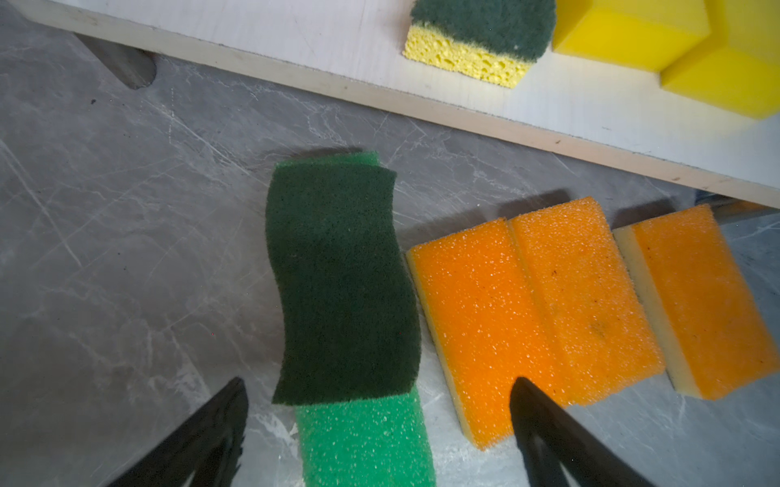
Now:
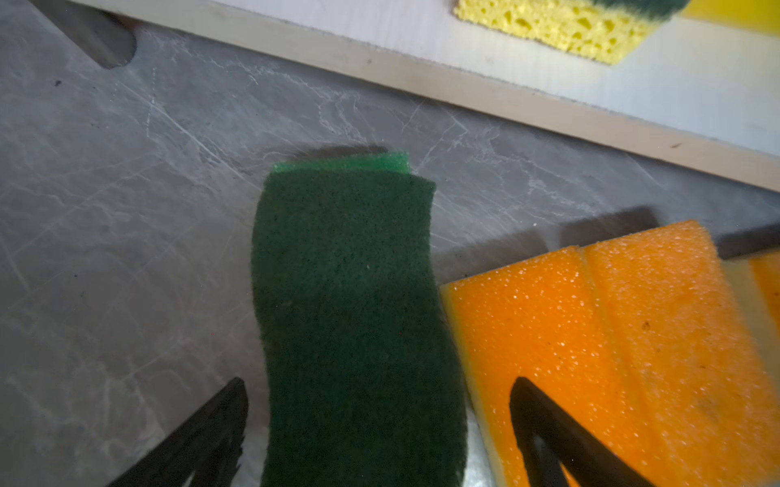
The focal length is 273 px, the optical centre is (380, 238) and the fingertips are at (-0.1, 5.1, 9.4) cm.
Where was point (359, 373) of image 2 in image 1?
[345, 299]
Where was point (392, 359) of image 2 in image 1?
[367, 290]
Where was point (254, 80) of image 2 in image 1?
[255, 97]
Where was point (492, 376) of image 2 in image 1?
[443, 312]
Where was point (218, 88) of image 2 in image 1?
[226, 104]
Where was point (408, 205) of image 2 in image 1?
[377, 188]
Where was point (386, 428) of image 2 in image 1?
[364, 334]
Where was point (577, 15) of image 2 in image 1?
[481, 58]
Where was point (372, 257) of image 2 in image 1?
[352, 223]
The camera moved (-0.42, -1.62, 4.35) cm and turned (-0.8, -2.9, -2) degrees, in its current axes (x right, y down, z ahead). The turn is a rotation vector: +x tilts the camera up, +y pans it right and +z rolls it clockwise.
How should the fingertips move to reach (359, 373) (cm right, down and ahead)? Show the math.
Match in image 1: (345, 299)
Lens distortion: small
With the camera's turn undone = (345, 299) rotated by (0.8, 2.9, 2) degrees = (357, 294)
Parallax in y = 294 - 373 = -79 px
Pixels from centre = 294 - 238 = 56 px
Depth = (focal length * move down - pixels from centre * move ahead) / parallax = (273 * (-1.62) - 56 * 4.35) / (-79) = (-442.26 - 243.6) / (-79) = -685.86 / (-79) = 8.7 cm
Right of the camera ~ -0.7 cm
Down from the camera ~ 4.0 cm
Offset = (right, down, depth) - fingertips = (-0.7, 4.0, 8.7) - (-0.1, 5.1, 9.4) = (-0.6, -1.1, -0.7) cm
Between the fingers? maybe
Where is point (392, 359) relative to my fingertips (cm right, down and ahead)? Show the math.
Match in image 1: (367, 290)
Lens distortion: small
With the camera's turn undone = (367, 290) rotated by (0.8, 2.9, 2) degrees = (379, 286)
Parallax in y = 286 - 359 = -73 px
Pixels from centre = 286 - 238 = 48 px
Depth = (focal length * move down - pixels from centre * move ahead) / parallax = (273 * (-1.62) - 48 * 4.35) / (-73) = (-442.26 - 208.8) / (-73) = -651.06 / (-73) = 8.9 cm
Right of the camera ~ 0.4 cm
Down from the camera ~ 3.7 cm
Offset = (right, down, depth) - fingertips = (0.4, 3.7, 8.9) - (-0.1, 5.1, 9.4) = (0.5, -1.4, -0.5) cm
Between the fingers? maybe
